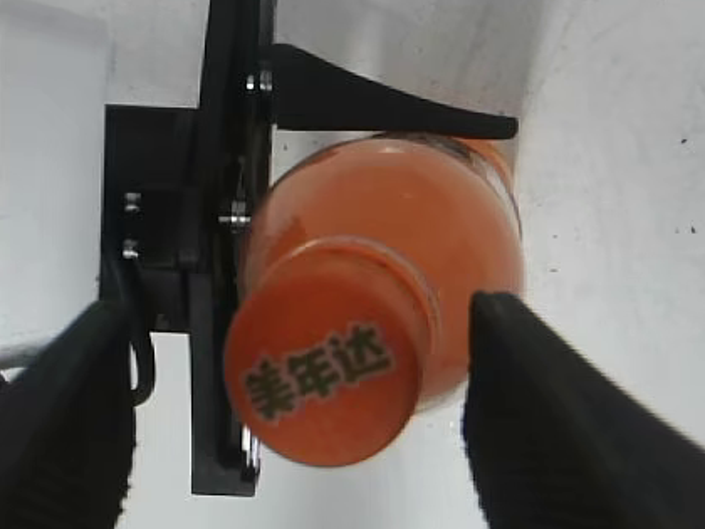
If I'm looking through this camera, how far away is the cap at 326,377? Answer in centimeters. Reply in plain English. Approximately 11.3 cm.
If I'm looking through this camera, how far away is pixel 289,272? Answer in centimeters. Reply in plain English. Approximately 11.5 cm.
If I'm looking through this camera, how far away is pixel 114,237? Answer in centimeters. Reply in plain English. Approximately 21.2 cm.
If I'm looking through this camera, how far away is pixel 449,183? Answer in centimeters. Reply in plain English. Approximately 16.7 cm.
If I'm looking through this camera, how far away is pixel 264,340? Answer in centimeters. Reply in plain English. Approximately 11.4 cm.
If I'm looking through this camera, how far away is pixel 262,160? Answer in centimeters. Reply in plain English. Approximately 24.8 cm.
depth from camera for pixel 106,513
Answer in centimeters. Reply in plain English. I'd estimate 10.7 cm.
